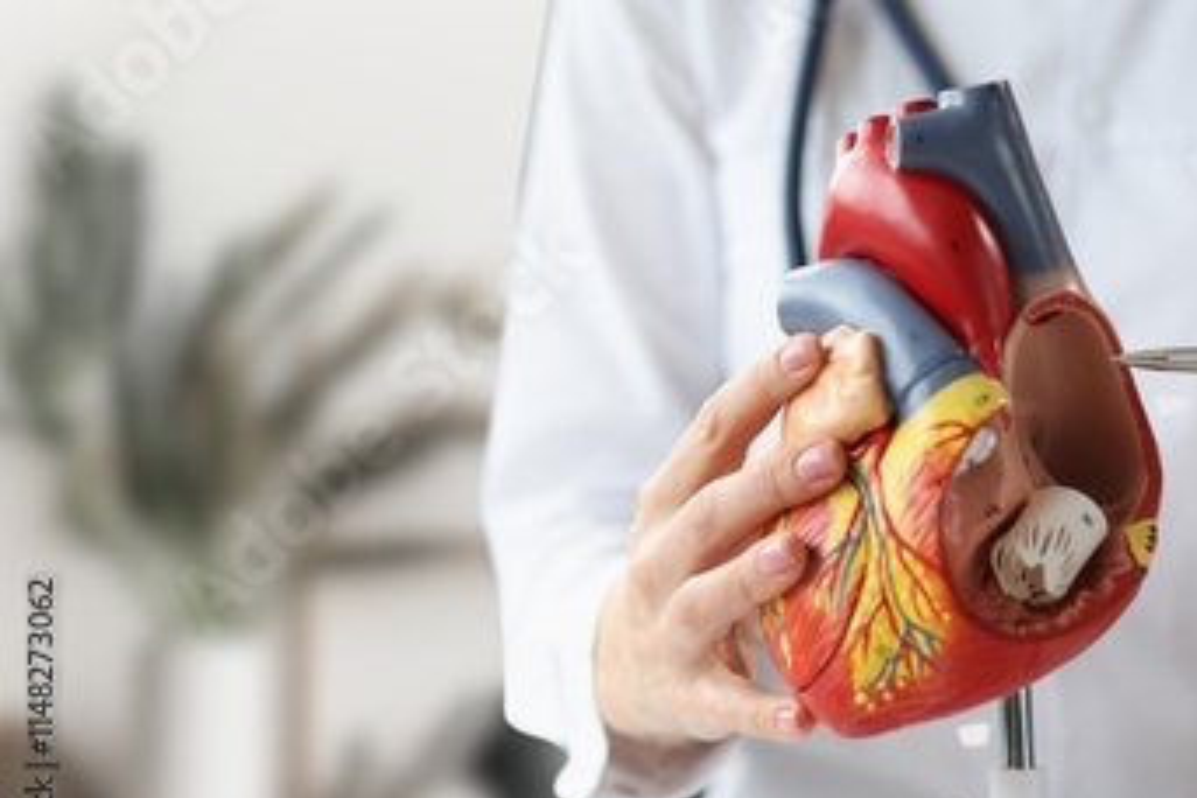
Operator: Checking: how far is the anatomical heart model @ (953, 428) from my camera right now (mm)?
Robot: I'd estimate 1105 mm.
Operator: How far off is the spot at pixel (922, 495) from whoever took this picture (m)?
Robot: Close to 1.108 m.
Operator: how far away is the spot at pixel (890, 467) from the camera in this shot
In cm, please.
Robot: I'd say 111.8 cm.
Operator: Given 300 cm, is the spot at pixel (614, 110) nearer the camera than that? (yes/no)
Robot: yes
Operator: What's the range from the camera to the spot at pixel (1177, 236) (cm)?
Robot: The camera is 138.3 cm from the spot at pixel (1177, 236).
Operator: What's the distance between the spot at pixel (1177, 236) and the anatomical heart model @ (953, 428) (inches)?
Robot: Just about 11.9 in.
